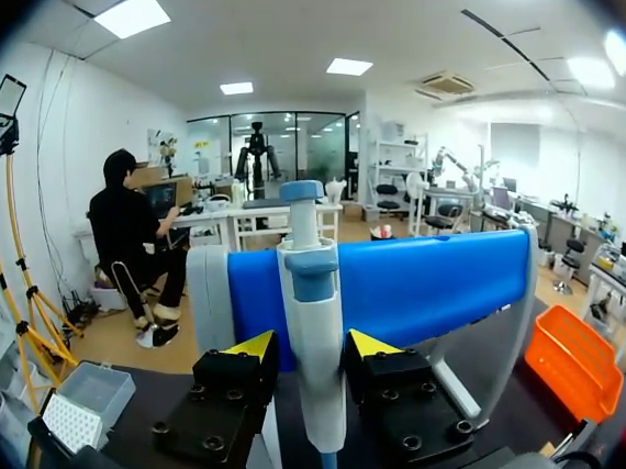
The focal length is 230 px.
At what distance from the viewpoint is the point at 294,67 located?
118.49 inches

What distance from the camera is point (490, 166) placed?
2437 mm

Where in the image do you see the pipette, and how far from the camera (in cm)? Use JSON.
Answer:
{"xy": [310, 299], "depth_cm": 8.2}

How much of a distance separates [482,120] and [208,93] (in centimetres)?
633.4

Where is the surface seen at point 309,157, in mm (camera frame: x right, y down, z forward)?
(-90, -1885, 5507)

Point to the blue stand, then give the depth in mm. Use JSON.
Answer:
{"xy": [421, 289], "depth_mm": 128}

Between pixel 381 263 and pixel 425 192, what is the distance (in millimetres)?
2925

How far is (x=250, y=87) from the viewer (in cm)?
374.1

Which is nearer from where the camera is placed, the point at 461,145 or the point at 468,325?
the point at 468,325

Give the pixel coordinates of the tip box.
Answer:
(74, 421)

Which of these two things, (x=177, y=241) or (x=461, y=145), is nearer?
(x=177, y=241)

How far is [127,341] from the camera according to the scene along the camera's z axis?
1176mm

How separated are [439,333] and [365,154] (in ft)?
15.692

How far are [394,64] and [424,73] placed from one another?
54.0 cm

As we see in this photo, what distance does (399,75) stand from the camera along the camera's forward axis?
299.3cm

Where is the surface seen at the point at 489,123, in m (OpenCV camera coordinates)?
(4.573, -2.957, 4.265)

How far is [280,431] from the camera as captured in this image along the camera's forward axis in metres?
0.223

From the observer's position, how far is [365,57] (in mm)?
2535

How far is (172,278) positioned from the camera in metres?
1.389

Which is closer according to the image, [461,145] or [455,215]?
[455,215]
